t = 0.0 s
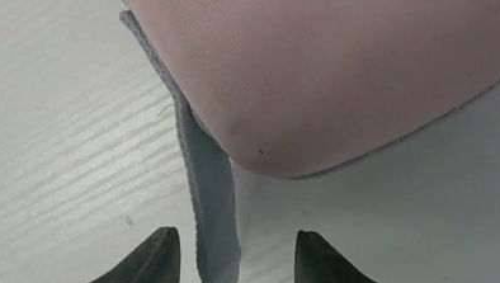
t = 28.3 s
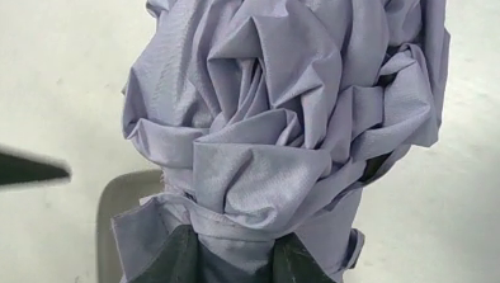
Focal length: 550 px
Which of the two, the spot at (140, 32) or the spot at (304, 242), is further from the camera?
the spot at (140, 32)
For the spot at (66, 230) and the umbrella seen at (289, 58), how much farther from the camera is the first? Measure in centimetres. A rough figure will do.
39 cm
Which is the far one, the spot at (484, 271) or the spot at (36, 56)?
the spot at (36, 56)
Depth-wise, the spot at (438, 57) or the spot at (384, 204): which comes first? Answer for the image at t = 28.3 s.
the spot at (438, 57)
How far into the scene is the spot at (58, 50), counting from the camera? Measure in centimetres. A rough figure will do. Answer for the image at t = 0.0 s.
16 cm
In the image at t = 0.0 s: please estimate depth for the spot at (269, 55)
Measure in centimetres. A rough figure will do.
10 cm
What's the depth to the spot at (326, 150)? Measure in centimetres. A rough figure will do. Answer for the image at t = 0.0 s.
11 cm
